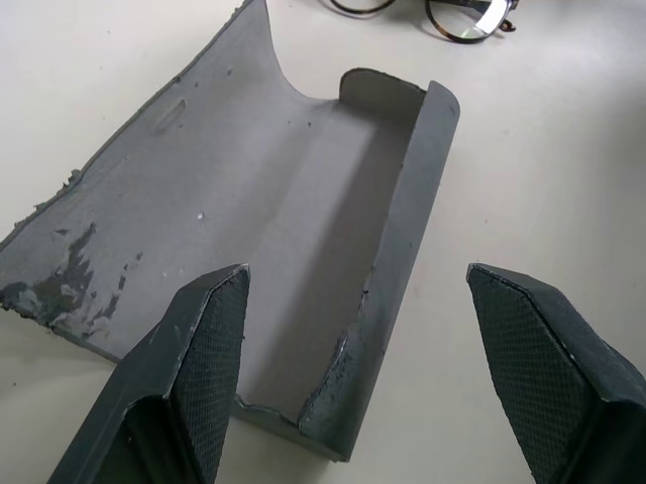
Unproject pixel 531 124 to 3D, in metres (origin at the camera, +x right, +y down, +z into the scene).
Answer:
(0.109, -0.063, 0.208)

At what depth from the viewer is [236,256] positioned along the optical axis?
0.152m

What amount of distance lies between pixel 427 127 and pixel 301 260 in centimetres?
7.3

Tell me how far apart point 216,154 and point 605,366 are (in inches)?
5.93

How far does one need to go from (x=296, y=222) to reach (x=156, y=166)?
2.19 inches

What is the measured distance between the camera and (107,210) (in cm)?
12.5

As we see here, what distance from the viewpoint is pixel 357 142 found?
0.609 feet

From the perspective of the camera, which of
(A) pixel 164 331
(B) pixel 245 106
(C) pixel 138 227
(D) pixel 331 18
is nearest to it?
(A) pixel 164 331

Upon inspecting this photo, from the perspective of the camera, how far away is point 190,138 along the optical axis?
0.515 ft

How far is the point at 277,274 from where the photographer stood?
14.9 centimetres

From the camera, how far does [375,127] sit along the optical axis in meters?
0.191

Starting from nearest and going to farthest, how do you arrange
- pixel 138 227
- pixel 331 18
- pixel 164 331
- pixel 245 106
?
1. pixel 164 331
2. pixel 138 227
3. pixel 245 106
4. pixel 331 18

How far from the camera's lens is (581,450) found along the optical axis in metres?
0.061

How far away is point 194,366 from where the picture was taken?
0.065 meters

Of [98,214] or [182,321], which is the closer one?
[182,321]

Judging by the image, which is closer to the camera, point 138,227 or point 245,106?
point 138,227

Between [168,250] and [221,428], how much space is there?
0.085 metres

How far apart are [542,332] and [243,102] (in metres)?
0.158

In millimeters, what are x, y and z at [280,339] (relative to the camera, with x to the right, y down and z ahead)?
(-15, 33, 136)

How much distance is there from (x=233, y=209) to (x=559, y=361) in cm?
12.8

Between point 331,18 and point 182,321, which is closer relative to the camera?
point 182,321

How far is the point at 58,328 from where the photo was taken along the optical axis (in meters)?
0.119

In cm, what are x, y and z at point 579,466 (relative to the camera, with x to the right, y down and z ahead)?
(4.0, 3.5, 6.2)
